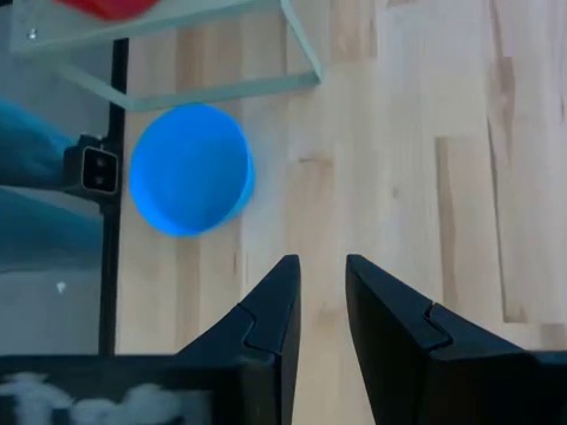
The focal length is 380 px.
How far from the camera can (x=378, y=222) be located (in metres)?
0.333

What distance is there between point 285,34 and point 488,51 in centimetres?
18.8

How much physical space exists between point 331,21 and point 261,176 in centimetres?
16.4

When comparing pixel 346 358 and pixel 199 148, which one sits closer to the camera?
pixel 346 358

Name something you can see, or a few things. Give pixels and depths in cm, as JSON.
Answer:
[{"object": "blue bowl", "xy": [193, 169], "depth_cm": 38.4}]

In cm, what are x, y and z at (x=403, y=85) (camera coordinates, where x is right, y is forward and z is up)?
(10.8, 34.1, 11.4)

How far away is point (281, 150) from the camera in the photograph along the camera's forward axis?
368 mm

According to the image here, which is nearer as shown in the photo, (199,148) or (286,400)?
(286,400)

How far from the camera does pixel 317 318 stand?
339 mm

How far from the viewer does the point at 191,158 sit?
14.95 inches

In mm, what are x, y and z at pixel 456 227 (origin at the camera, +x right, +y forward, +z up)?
(143, 314, -12)

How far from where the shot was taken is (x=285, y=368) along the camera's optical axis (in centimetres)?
6.8

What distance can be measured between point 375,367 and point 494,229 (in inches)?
10.55

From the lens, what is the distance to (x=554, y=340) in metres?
0.283

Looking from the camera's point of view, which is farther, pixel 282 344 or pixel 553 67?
pixel 553 67

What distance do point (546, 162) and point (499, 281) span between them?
0.337ft

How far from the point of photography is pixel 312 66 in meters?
0.337

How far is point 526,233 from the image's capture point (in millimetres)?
298
